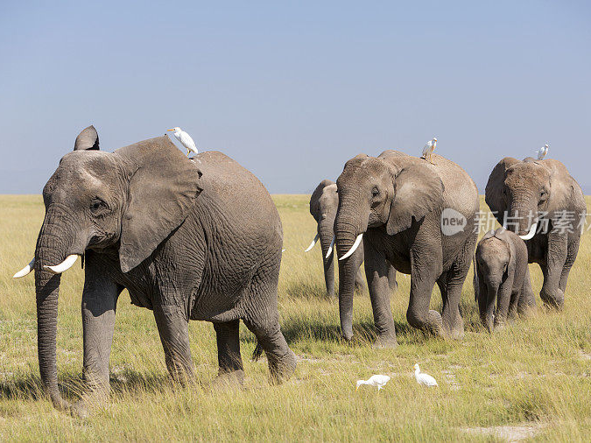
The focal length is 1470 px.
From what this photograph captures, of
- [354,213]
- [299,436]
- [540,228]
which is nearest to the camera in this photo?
[299,436]

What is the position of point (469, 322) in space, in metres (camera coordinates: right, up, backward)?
(2.40, -1.40, -20.35)

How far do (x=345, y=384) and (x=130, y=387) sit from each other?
1.94 metres

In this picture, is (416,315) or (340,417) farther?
(416,315)

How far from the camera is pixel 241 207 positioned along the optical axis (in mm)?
12216

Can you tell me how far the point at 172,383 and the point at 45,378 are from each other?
1233mm

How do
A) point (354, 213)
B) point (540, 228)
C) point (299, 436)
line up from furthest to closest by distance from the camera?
1. point (540, 228)
2. point (354, 213)
3. point (299, 436)

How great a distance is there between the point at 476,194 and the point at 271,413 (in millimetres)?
8814

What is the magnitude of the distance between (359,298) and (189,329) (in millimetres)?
6065

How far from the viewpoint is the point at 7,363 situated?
15681 mm

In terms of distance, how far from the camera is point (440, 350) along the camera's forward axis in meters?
17.0

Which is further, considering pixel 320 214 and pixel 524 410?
pixel 320 214

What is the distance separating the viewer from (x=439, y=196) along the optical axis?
657 inches

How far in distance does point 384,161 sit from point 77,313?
6368 mm

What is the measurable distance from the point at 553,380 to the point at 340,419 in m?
3.02

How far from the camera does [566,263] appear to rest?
25035mm

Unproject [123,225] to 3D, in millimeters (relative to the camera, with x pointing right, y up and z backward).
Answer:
(-1246, -29, -10686)

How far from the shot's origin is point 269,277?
13241mm

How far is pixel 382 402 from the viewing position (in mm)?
11716

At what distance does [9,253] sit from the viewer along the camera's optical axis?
35.7 m

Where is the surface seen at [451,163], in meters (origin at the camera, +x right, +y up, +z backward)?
(2.05, 0.77, -19.44)

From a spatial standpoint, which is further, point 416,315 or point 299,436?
point 416,315

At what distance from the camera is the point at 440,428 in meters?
10.3
